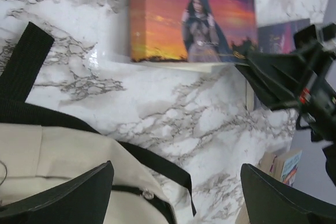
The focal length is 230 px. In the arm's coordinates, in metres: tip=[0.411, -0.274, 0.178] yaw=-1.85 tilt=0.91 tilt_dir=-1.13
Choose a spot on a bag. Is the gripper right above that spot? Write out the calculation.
Bag: at (63, 177)
Going straight down, the gripper lands at: (89, 126)
Offset right in the image ≈ -0.038 m
Offset up in the image ≈ -0.043 m
Image right, in the arm's axes = (cos(yaw), sin(yaw)) = (cos(-1.85), sin(-1.85)) = (-0.276, -0.961)
Image up, in the arm's axes = (-sin(yaw), cos(yaw)) = (0.961, -0.276)
Move = offset right · image right + offset up · image up = -0.038 · (-0.276, -0.961) + (-0.043) · (0.961, -0.276) = (-0.031, 0.048) m
Target = tip + move = (0.411, -0.274) + (-0.031, 0.048) = (0.380, -0.226) m
Length of the move = √((-0.031)² + 0.048²) = 0.057 m
Lined up (within 0.02 m)? 0.057 ≥ 0.02, so no
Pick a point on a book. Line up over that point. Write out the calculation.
Book: at (190, 30)
Going straight down, the gripper lands at: (89, 126)
Offset right in the image ≈ 0.101 m
Offset up in the image ≈ 0.100 m
Image right, in the arm's axes = (cos(yaw), sin(yaw)) = (cos(-1.85), sin(-1.85)) = (-0.276, -0.961)
Image up, in the arm's axes = (-sin(yaw), cos(yaw)) = (0.961, -0.276)
Move = offset right · image right + offset up · image up = 0.101 · (-0.276, -0.961) + 0.100 · (0.961, -0.276) = (0.068, -0.125) m
Target = tip + move = (0.411, -0.274) + (0.068, -0.125) = (0.479, -0.399) m
Length of the move = √(0.068² + (-0.125)²) = 0.142 m
Already lined up (within 0.02 m)? 0.142 ≥ 0.02, so no
